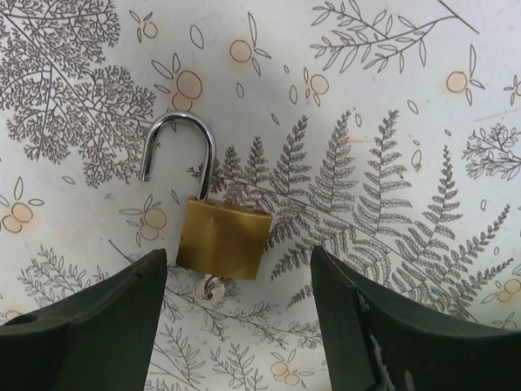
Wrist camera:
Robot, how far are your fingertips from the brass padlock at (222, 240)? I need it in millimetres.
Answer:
The gap is 11 mm.
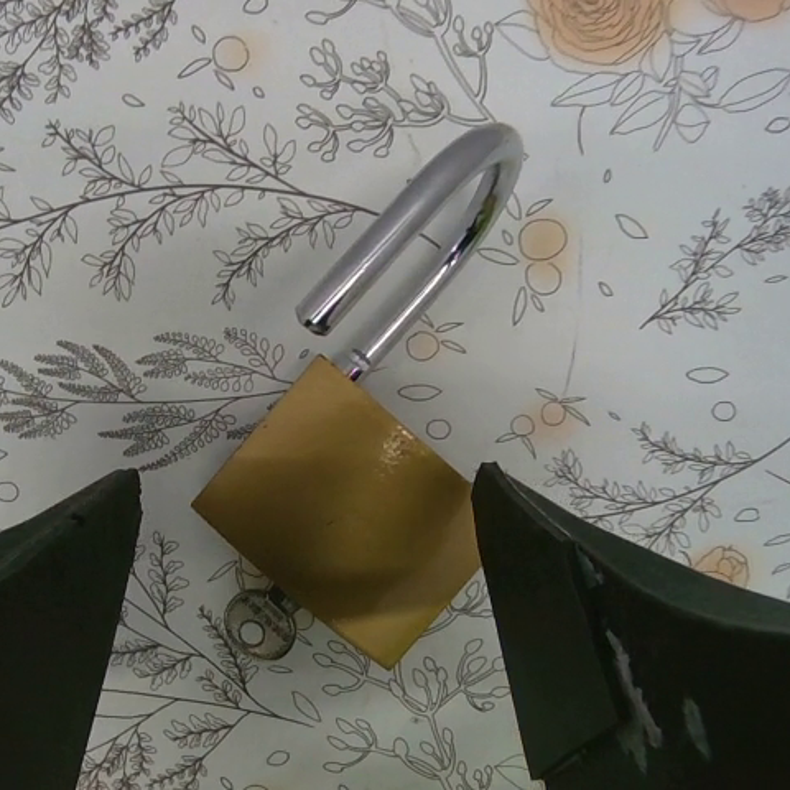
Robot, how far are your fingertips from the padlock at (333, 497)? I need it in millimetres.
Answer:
The gap is 11 mm.
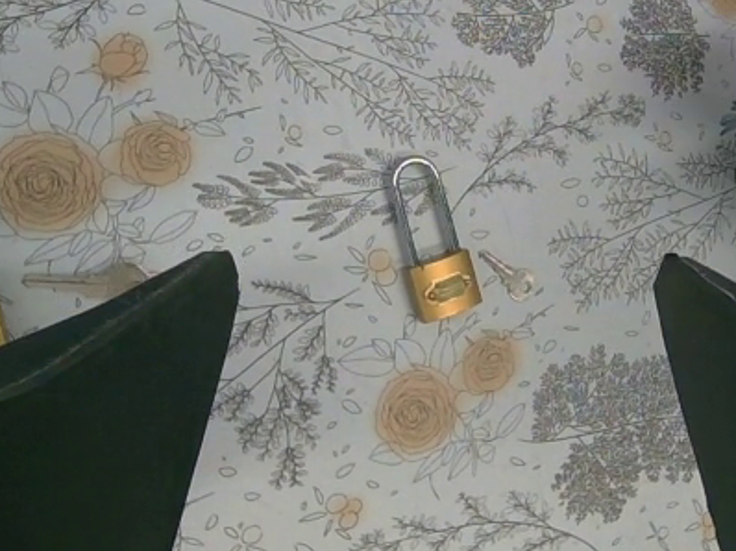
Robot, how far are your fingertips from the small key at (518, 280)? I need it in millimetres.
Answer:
The gap is 207 mm.
